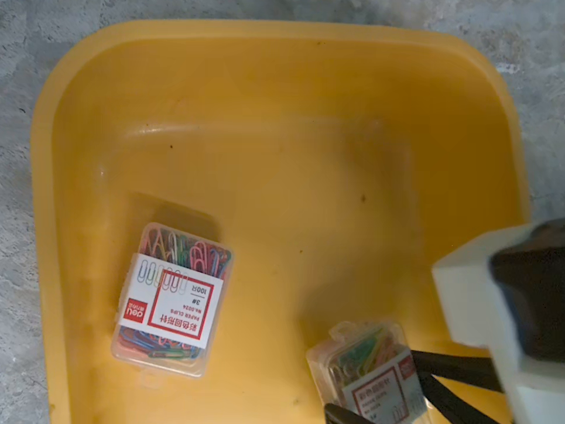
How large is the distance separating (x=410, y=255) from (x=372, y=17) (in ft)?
0.521

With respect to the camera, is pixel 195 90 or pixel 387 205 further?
pixel 387 205

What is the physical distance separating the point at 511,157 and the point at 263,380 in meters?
0.184

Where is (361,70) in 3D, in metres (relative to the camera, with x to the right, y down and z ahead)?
(0.042, -0.073, 0.240)

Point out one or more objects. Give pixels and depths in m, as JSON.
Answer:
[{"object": "loose clip box", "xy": [173, 310], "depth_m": 0.195}]

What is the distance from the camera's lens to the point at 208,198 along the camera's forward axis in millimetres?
240

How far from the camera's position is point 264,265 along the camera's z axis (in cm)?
24.9

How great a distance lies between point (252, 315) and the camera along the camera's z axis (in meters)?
0.242

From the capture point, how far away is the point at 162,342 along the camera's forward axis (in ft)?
0.627

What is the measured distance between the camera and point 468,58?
0.236 metres

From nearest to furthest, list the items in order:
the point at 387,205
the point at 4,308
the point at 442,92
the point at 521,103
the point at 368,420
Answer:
the point at 4,308 < the point at 368,420 < the point at 442,92 < the point at 387,205 < the point at 521,103

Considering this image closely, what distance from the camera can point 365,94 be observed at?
0.263 m

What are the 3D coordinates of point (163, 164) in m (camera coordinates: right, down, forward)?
(-0.073, -0.026, 0.232)

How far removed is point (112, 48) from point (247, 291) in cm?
14.6

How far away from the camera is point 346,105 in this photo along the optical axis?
0.894 feet

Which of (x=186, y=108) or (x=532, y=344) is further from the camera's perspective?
(x=186, y=108)

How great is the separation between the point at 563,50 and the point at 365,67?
0.754ft

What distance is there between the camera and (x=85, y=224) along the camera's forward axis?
195 millimetres
